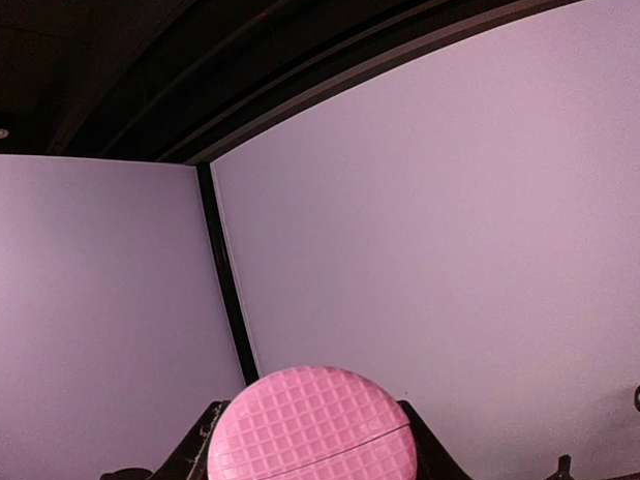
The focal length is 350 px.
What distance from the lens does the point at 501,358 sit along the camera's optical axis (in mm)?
592

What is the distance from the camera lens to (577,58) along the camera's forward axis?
1.535 feet

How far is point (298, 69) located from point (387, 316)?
1.930m

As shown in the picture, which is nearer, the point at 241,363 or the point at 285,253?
the point at 285,253

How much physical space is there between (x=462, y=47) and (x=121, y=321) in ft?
2.946

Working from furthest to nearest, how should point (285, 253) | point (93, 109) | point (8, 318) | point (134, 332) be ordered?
point (93, 109) > point (285, 253) > point (134, 332) > point (8, 318)

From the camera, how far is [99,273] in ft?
2.136

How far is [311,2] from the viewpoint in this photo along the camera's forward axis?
204.6 cm

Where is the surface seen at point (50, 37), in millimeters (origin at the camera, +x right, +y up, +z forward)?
(-1905, 1444, 1714)

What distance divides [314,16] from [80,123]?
2.203 meters

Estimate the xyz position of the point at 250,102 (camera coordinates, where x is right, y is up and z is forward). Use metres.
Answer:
(-0.519, 1.037, 2.513)

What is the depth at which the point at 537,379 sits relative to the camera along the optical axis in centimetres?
55.3

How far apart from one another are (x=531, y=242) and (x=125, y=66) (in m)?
2.681

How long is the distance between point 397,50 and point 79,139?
10.382ft

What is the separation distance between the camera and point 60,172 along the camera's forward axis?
609mm

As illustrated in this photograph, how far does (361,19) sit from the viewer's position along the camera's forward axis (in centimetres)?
188.7

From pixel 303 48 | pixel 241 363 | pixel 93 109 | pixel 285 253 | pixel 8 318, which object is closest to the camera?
pixel 8 318

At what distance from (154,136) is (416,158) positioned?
3.084 m

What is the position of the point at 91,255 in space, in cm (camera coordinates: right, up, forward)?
(-48.2, -3.2, 64.2)

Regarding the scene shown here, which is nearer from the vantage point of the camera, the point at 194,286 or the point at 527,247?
the point at 527,247

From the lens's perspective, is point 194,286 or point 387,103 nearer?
point 387,103

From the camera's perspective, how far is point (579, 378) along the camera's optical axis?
19.97 inches

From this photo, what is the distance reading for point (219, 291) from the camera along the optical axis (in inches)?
36.70
